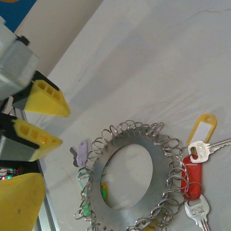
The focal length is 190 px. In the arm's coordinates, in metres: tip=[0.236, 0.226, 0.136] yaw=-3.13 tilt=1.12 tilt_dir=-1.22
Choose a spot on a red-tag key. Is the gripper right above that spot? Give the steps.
Red-tag key: pixel (192, 176)
Where the gripper would land: (211, 206)
Offset right in the picture ≈ -0.013 m
Offset up in the picture ≈ 0.029 m
Picture right, in the arm's axes = (cos(yaw), sin(yaw)) = (cos(-3.13), sin(-3.13)) = (-1.000, -0.012)
Picture up, in the arm's axes = (-sin(yaw), cos(yaw)) = (0.012, -1.000)
Move = offset right × picture right + offset up × picture up = -0.013 × (-1.000, -0.012) + 0.029 × (0.012, -1.000) = (0.013, -0.029) m
New position = tip + move = (0.236, 0.226) + (0.013, -0.029) = (0.249, 0.197) m
Distance to move = √(0.013² + (-0.029)²) = 0.032 m
Lined up (within 0.02 m)? 0.032 ≥ 0.02, so no
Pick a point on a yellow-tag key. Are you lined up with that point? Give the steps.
Yellow-tag key: pixel (203, 128)
Where the gripper would land: (211, 206)
Offset right in the picture ≈ 0.007 m (measured parallel to the ground, though from here the point appears left of the landing spot)
Offset up in the picture ≈ 0.082 m
Picture right, in the arm's axes = (cos(yaw), sin(yaw)) = (cos(-3.13), sin(-3.13)) = (-1.000, -0.012)
Picture up, in the arm's axes = (-sin(yaw), cos(yaw)) = (0.012, -1.000)
Move = offset right × picture right + offset up × picture up = 0.007 × (-1.000, -0.012) + 0.082 × (0.012, -1.000) = (-0.006, -0.082) m
New position = tip + move = (0.236, 0.226) + (-0.006, -0.082) = (0.230, 0.144) m
Distance to move = √((-0.006)² + (-0.082)²) = 0.082 m
Lined up (within 0.02 m)? 0.082 ≥ 0.02, so no
